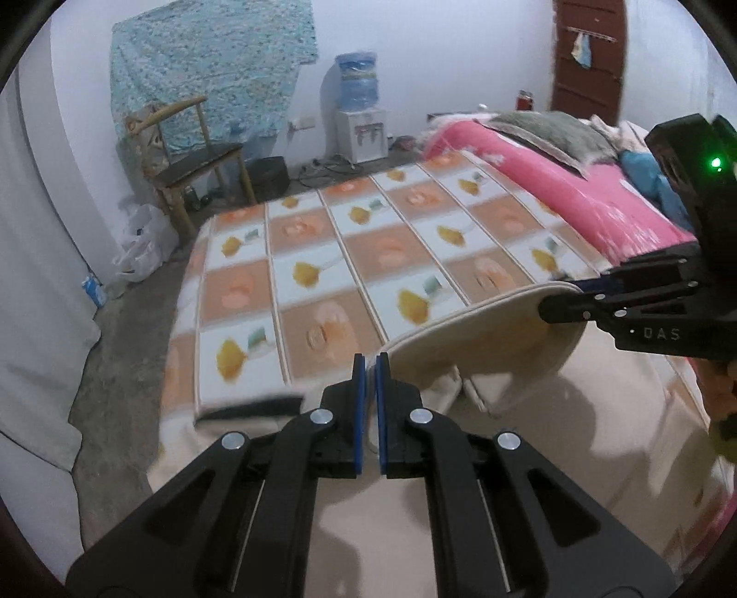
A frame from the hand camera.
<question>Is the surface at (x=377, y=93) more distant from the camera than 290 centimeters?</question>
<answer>Nope</answer>
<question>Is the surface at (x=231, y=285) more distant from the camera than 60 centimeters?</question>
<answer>Nope</answer>
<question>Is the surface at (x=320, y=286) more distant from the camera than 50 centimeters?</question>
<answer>Nope</answer>
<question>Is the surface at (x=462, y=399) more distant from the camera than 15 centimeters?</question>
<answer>Yep</answer>
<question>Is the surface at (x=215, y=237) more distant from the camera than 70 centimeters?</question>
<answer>Nope</answer>
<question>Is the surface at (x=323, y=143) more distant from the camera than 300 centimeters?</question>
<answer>Nope</answer>
